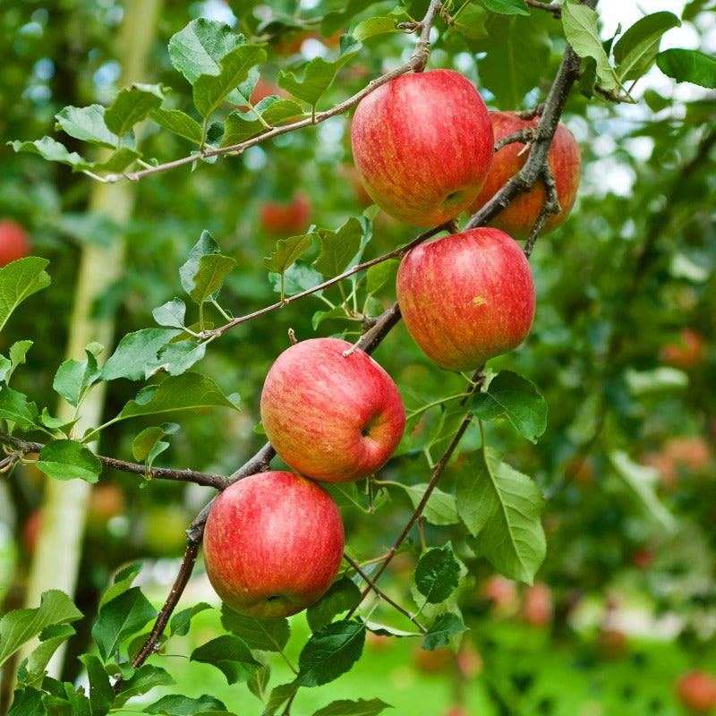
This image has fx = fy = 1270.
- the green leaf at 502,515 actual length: 8.0 centimetres
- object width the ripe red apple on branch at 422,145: 7.6 centimetres
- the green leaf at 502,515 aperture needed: 4.6 centimetres
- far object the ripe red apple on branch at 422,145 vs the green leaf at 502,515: The green leaf
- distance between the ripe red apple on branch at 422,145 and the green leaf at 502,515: 22.9 centimetres
